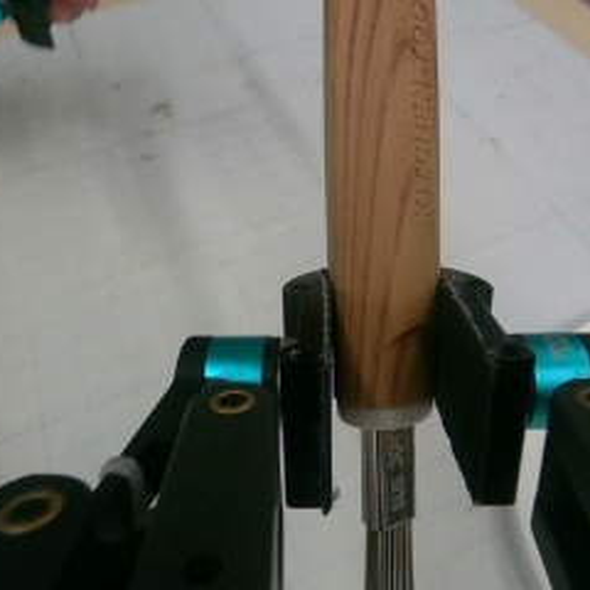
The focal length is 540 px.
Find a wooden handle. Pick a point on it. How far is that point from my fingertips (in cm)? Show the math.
Where the fingertips would meet: pixel (368, 325), depth ≈ 11.2 cm
Wooden handle: pixel (382, 84), depth ≈ 8.7 cm
Ahead = object depth - fingertip depth = 8.7 - 11.2 = -2.5 cm
Right of the fingertips ≈ 0.0 cm
Down from the fingertips ≈ -4.1 cm
Distance = √(ahead² + right² + down²) = √((-2.5)² + 0.0² + (-4.1)²) = 4.8 cm
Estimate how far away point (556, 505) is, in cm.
6.7
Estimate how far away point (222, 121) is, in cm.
40.5
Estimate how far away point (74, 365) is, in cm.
29.0
